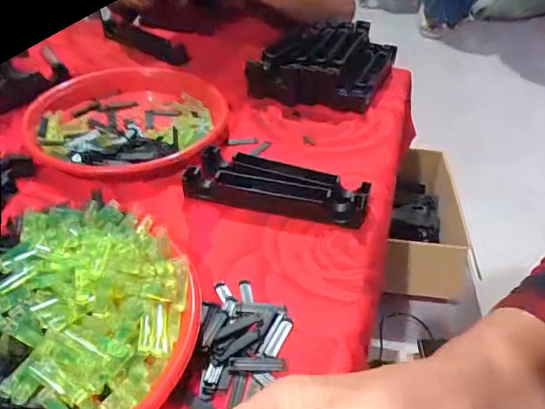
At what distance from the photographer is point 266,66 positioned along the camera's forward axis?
0.638 meters

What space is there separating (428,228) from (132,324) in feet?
3.057

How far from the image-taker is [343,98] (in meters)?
0.738

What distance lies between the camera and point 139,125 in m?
0.596

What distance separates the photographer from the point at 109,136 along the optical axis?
575 mm

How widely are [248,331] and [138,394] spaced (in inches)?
3.85

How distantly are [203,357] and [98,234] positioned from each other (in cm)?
14.3

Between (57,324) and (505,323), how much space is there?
30.7 cm

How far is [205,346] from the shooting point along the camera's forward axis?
36.9 cm

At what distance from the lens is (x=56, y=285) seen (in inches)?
14.60

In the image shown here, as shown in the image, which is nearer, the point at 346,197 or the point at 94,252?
the point at 94,252

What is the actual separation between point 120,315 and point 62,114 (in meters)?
0.354

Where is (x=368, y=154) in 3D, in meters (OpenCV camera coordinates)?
(0.136, -0.071, 0.658)

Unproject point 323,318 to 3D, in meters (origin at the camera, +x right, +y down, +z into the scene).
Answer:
(0.044, 0.099, 0.404)

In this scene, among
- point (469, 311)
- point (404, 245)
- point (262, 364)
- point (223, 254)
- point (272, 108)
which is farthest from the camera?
point (469, 311)

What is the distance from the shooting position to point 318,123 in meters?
0.638

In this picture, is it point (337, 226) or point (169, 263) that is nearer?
point (169, 263)

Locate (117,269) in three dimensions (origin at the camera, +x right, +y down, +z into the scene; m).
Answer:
(-0.128, 0.054, 0.383)

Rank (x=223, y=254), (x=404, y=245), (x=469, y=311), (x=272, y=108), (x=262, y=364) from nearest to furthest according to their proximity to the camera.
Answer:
(x=262, y=364), (x=223, y=254), (x=272, y=108), (x=404, y=245), (x=469, y=311)

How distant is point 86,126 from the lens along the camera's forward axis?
595mm

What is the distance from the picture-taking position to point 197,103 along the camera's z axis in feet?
2.062

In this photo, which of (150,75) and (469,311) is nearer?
(150,75)

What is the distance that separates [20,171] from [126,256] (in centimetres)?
22.5
